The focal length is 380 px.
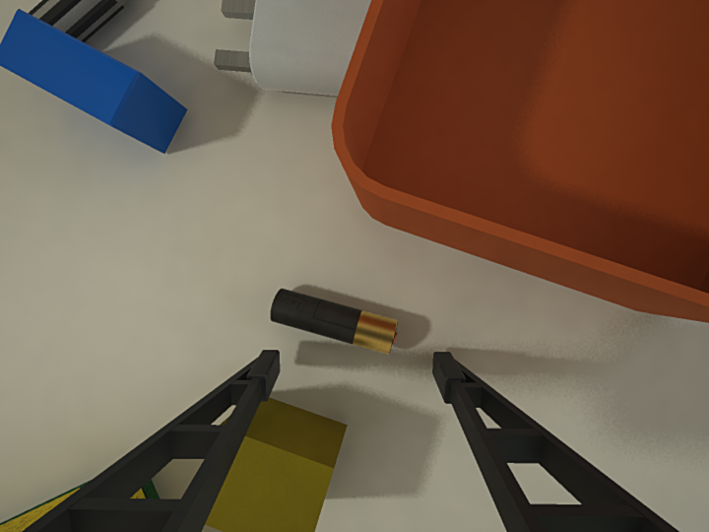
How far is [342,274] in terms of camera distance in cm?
16.4

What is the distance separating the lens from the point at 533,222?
15.4 cm

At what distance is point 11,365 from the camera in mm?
180

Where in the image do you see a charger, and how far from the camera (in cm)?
(295, 42), 14.3 cm

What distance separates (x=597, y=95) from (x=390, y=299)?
0.116 metres

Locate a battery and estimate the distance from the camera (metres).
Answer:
[334,320], 0.150 metres

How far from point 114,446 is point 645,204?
246 millimetres

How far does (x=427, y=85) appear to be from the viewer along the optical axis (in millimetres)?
159

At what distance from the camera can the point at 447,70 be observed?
0.158 m

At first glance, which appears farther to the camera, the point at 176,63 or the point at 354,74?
the point at 176,63

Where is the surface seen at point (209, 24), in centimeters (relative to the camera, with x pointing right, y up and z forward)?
(-6.5, 10.8, 17.3)

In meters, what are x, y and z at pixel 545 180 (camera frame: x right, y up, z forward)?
(0.076, 0.034, 0.154)

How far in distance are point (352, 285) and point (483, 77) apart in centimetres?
10.1

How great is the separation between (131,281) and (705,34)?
257 millimetres

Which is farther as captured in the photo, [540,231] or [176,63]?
[176,63]

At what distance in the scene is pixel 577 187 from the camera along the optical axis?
152 millimetres

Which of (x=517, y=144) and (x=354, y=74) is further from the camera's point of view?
(x=517, y=144)

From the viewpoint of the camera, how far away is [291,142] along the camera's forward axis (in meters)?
0.168

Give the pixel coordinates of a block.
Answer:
(279,472)

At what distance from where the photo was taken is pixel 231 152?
0.170m
